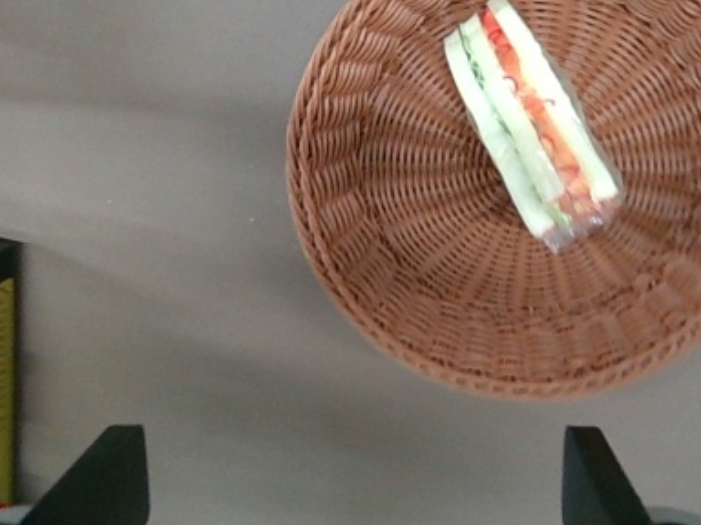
After a horizontal flip of this photo, the gripper would be on which side of the sandwich at (x=528, y=123): right or left?
Right
Were the sandwich at (x=528, y=123) dragged directly away from the gripper, would it drift right or left in this view?
Right
